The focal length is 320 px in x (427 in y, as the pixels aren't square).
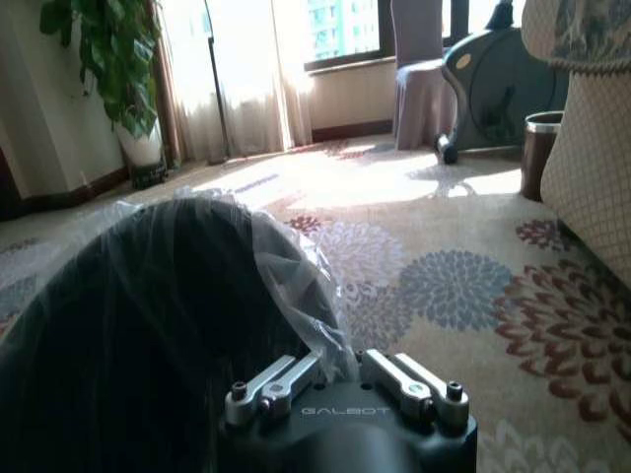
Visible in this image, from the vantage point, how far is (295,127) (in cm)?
298.0

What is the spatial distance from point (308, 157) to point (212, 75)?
1149 millimetres

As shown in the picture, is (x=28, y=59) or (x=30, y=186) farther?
(x=30, y=186)

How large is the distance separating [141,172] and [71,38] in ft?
2.811

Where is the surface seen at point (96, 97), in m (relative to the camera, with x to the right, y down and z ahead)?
(-1.800, -0.891, 2.579)

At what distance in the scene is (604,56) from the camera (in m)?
0.671

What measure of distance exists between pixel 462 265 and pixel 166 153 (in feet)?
9.042

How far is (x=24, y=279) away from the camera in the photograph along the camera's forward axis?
1.540 meters

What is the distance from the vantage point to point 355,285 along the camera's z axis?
1110mm

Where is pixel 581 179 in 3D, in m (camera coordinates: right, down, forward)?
(0.810, -0.149, 0.987)

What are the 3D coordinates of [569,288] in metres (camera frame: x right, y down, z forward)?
(0.731, 0.097, 0.933)

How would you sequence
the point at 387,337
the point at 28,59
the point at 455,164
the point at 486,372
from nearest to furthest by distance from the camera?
1. the point at 486,372
2. the point at 387,337
3. the point at 455,164
4. the point at 28,59

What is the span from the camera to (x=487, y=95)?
1956mm

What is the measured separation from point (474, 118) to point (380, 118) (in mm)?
1023

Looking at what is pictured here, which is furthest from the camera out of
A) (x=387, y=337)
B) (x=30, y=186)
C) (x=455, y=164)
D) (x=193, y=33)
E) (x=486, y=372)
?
(x=193, y=33)

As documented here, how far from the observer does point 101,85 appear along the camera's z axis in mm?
2245

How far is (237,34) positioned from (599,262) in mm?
2829

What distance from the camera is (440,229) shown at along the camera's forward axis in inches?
52.47

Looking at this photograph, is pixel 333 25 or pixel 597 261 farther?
pixel 333 25

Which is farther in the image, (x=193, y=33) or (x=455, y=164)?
(x=193, y=33)

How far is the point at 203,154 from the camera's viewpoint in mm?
3183

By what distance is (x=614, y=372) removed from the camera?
705 millimetres

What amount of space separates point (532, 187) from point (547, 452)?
1.072 meters
